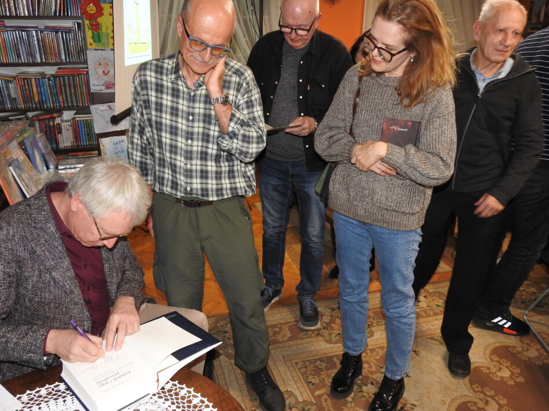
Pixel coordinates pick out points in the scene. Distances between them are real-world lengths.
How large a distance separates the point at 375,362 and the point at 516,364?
72 centimetres

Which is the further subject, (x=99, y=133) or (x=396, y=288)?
(x=99, y=133)

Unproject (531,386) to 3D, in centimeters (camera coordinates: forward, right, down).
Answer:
(209, 123, 87)

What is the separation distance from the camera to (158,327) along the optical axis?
1.24 metres

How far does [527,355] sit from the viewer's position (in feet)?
7.55

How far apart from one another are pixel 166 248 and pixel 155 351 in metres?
0.64

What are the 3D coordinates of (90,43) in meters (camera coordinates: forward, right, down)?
(3.86, -1.63, -1.44)

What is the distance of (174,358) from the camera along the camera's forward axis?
1.12 meters

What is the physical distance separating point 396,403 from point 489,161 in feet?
3.66

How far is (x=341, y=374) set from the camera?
1989 mm

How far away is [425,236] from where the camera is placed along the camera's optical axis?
206 cm

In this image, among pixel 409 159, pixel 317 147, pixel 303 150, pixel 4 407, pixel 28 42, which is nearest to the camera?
pixel 4 407

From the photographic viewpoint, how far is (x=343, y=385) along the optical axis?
1972mm

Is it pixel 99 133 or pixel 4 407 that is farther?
pixel 99 133

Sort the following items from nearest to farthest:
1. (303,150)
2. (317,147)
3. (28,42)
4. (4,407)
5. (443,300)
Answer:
(4,407), (317,147), (303,150), (443,300), (28,42)

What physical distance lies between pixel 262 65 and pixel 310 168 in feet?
1.91

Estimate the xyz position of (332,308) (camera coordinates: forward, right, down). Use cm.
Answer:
(265, 35, 63)

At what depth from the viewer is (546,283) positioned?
303 centimetres

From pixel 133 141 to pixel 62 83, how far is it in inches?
111

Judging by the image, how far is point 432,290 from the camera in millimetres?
2861

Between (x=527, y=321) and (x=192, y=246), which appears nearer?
(x=192, y=246)

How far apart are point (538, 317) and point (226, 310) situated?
6.16ft

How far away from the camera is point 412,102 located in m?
1.45
